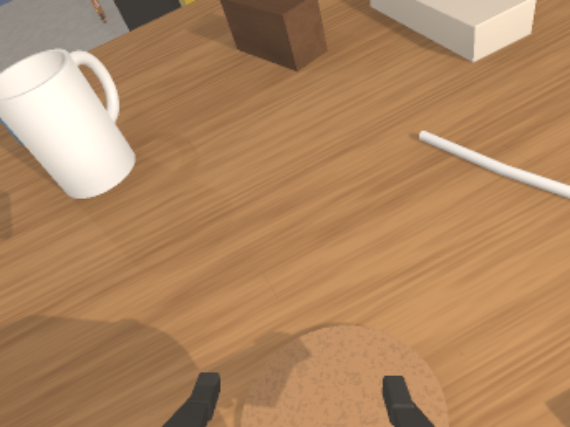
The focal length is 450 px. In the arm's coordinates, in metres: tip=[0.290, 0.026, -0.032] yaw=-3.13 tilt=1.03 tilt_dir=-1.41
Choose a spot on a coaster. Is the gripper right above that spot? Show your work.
Coaster: at (335, 424)
Spot straight below the gripper: (324, 422)
Offset right in the image ≈ 0.005 m
Offset up in the image ≈ -0.001 m
Image right, in the arm's axes = (cos(yaw), sin(yaw)) = (cos(-3.13), sin(-3.13)) = (-1.000, -0.012)
Image up, in the arm's axes = (-sin(yaw), cos(yaw)) = (0.012, -1.000)
Move = offset right × image right + offset up × image up = 0.005 × (-1.000, -0.012) + (-0.001) × (0.012, -1.000) = (-0.005, 0.001) m
Goal = tip + move = (0.290, 0.026) + (-0.005, 0.001) = (0.285, 0.027) m
Length of the move = √((-0.005)² + 0.001²) = 0.005 m
Lined up (within 0.02 m)? 0.005 < 0.02, so yes
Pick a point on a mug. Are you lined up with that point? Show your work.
Mug: at (65, 119)
Spot straight below the gripper: (324, 422)
Offset right in the image ≈ -0.171 m
Offset up in the image ≈ 0.206 m
Image right, in the arm's axes = (cos(yaw), sin(yaw)) = (cos(-3.13), sin(-3.13)) = (-1.000, -0.012)
Image up, in the arm's axes = (-sin(yaw), cos(yaw)) = (0.012, -1.000)
Move = offset right × image right + offset up × image up = -0.171 × (-1.000, -0.012) + 0.206 × (0.012, -1.000) = (0.173, -0.204) m
Goal = tip + move = (0.290, 0.026) + (0.173, -0.204) = (0.463, -0.178) m
Length of the move = √(0.173² + (-0.204)²) = 0.267 m
Lined up (within 0.02 m)? 0.267 ≥ 0.02, so no
